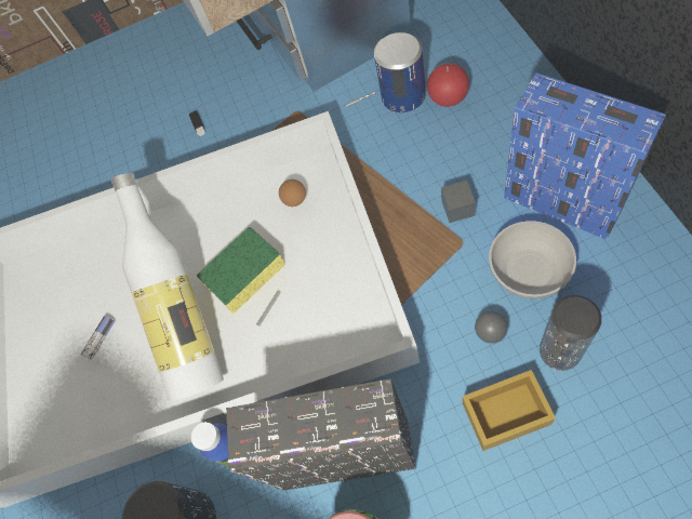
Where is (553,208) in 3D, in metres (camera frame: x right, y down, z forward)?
(0.293, -0.073, 0.856)

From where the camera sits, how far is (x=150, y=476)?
0.813m

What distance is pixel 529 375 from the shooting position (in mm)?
746

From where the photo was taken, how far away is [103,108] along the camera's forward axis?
3.705ft

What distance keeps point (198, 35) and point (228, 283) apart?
1.870 ft

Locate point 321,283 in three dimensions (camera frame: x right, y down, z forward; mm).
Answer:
(-35, 36, 889)

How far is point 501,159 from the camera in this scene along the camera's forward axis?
936 millimetres

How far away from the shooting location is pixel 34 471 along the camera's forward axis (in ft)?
2.501

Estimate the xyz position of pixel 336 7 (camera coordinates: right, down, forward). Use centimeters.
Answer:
(-1.4, -39.3, 94.4)

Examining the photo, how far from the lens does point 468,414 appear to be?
757mm

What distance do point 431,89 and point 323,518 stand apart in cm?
64.8

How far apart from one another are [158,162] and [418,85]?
18.18 inches

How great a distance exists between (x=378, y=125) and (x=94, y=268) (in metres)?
0.514

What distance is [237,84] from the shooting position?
1098 mm

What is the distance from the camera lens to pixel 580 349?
70.2 cm

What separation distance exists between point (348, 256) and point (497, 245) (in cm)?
21.6

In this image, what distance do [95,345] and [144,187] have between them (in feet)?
0.820

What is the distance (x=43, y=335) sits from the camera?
3.054 ft
